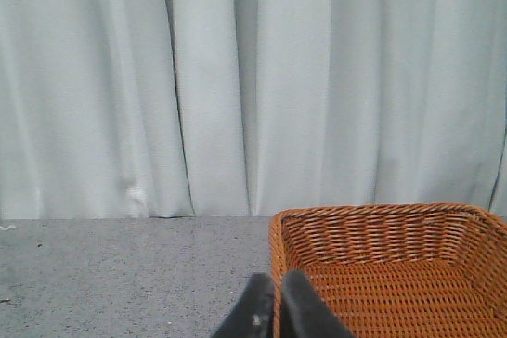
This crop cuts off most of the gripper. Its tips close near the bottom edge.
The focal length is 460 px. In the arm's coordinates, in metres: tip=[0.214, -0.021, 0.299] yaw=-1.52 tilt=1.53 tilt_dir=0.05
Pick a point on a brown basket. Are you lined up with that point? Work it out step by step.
Brown basket: at (439, 289)
Going straight down, the gripper lands: below the image
Gap right in the image ≈ 0.177 m
Gap up in the image ≈ 0.295 m
Image right, in the arm's axes = (cos(yaw), sin(yaw)) = (cos(-1.52), sin(-1.52)) = (0.051, -0.999)
Image up, in the arm's axes = (-sin(yaw), cos(yaw)) = (0.999, 0.051)
Move = gap right * image right + gap up * image up = 0.177 * (0.051, -0.999) + 0.295 * (0.999, 0.051) = (0.304, -0.162) m
New position = tip + move = (0.214, -0.021) + (0.304, -0.162) = (0.518, -0.183) m
Distance to move = sqrt(0.304^2 + (-0.162)^2) = 0.344 m
Lined up (within 0.02 m)? 0.344 >= 0.02, so no
